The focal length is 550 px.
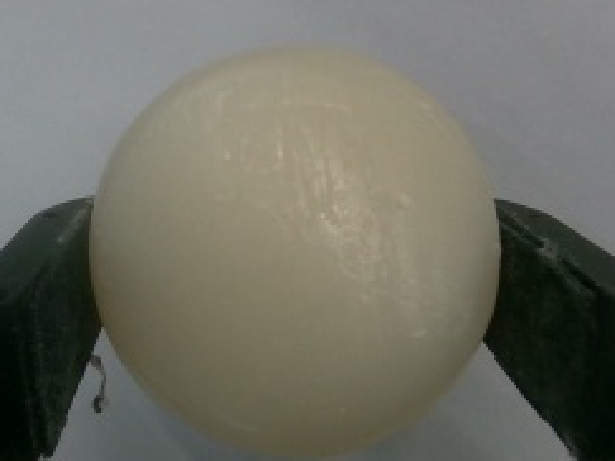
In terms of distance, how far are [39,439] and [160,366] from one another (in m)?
0.018

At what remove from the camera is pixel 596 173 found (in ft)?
0.457

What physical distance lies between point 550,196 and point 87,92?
0.117 m

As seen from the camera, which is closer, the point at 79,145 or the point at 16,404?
the point at 16,404

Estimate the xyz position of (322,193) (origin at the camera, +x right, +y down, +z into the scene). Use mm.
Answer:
(2, -5, 74)

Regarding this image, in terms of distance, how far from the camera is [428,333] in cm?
7.8

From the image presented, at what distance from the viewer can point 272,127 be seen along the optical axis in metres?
0.075

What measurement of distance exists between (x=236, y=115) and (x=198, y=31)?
0.074m

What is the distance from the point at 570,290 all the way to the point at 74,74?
121mm

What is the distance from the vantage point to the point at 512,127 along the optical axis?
0.140 metres

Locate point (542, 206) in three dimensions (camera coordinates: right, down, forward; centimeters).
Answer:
(5.5, -0.6, 13.7)

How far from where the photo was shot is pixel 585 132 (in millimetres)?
141

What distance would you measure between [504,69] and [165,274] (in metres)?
0.106

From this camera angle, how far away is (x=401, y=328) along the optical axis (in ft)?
0.251

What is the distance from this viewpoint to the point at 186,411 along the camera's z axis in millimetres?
79

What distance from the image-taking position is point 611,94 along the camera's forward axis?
143mm

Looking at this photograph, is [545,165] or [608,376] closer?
[608,376]

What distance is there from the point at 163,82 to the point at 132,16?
0.021m

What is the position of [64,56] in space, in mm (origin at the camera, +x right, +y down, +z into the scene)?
(-63, -45, 135)

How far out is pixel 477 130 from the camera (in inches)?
5.48

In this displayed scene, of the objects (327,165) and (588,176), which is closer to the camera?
(327,165)
